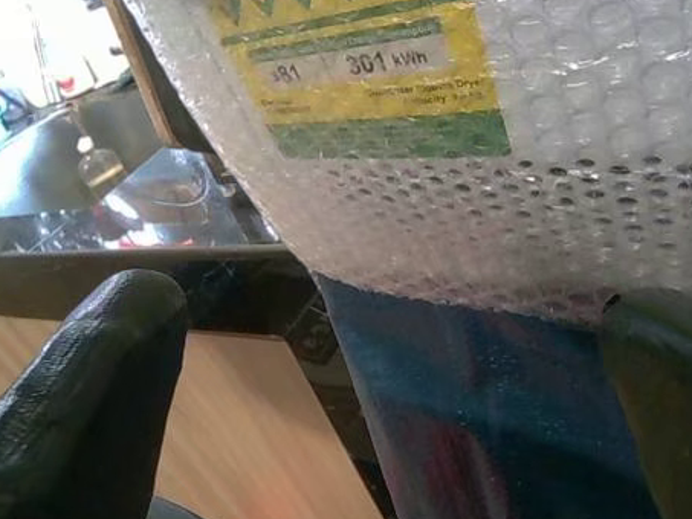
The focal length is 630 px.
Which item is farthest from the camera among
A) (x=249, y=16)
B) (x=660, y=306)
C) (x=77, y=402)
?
(x=249, y=16)

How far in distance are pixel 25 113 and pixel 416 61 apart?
1.37 metres

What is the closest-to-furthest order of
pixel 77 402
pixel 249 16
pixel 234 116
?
pixel 77 402, pixel 249 16, pixel 234 116

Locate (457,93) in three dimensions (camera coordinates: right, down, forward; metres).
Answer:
(0.026, -0.039, 0.143)

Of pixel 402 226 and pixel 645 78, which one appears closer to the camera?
pixel 645 78

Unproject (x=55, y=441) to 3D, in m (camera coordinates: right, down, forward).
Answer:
(-0.029, 0.018, 0.061)

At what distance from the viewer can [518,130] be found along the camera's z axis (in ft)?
0.47

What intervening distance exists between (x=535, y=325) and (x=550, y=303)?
0.074ft

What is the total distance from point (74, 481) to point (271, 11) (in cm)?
12.3

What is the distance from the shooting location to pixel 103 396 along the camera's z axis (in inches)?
2.65

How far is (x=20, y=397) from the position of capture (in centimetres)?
6.4

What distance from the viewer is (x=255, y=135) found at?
20.0 centimetres

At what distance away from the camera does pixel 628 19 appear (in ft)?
0.38

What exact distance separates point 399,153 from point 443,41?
38mm

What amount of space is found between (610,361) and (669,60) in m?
0.06

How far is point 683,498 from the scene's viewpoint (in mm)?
80

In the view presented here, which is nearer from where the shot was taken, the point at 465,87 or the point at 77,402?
the point at 77,402

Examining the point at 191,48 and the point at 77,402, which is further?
the point at 191,48

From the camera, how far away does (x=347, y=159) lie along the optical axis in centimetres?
18.1

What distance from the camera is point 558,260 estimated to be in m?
0.17

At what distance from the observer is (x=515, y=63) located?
13.0cm

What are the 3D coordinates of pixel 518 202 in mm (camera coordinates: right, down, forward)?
(45, -15, 160)

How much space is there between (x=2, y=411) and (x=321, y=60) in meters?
0.12
